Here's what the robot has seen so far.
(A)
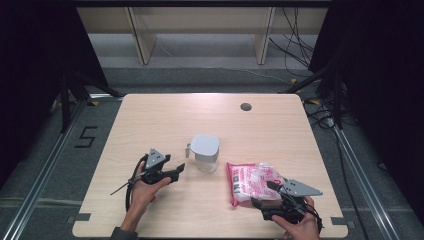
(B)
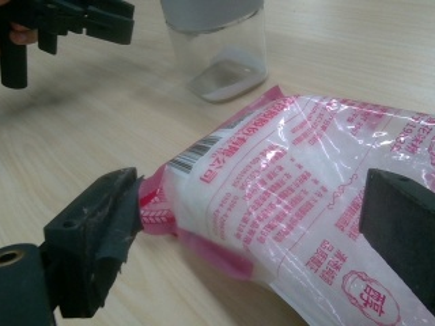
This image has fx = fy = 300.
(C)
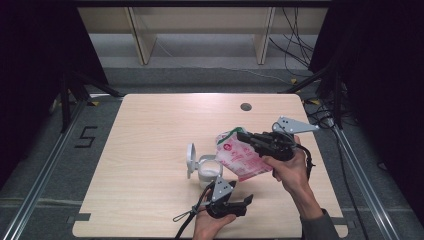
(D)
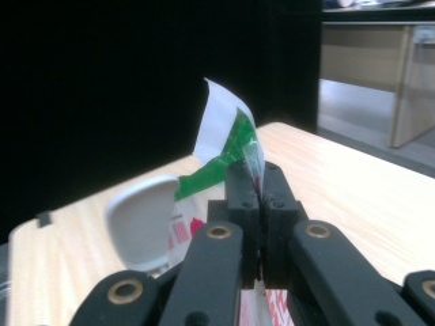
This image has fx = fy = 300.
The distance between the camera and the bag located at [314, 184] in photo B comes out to 13.6 centimeters.
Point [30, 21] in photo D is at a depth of 84.9 centimeters.
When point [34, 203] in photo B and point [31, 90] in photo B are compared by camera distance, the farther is point [31, 90] in photo B.
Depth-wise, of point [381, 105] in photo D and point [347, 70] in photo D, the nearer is point [347, 70] in photo D.
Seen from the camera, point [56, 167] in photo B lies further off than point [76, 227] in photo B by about 19.1 centimeters.
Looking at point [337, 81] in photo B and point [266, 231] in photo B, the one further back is point [337, 81] in photo B.
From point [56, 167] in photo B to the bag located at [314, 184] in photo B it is 21.8 centimeters.
